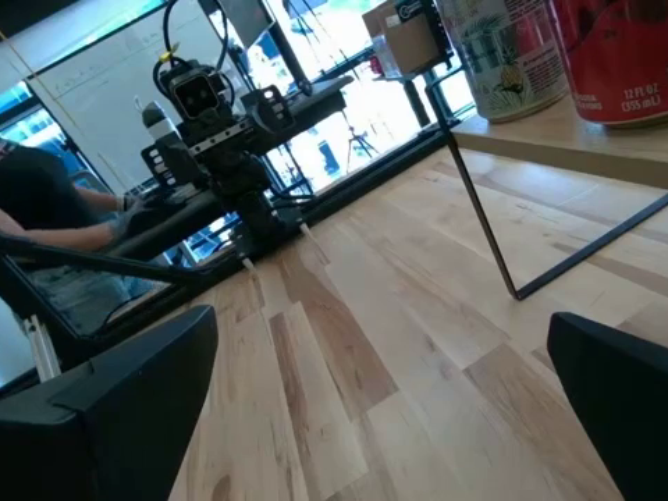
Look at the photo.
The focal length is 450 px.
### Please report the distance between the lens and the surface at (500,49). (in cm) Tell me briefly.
It's 24.5 centimetres away.

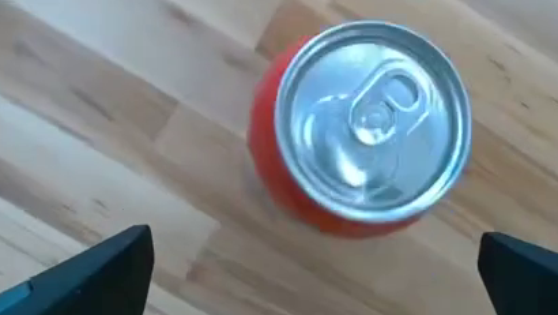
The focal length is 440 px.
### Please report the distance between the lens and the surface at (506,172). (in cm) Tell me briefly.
It's 25.1 centimetres away.

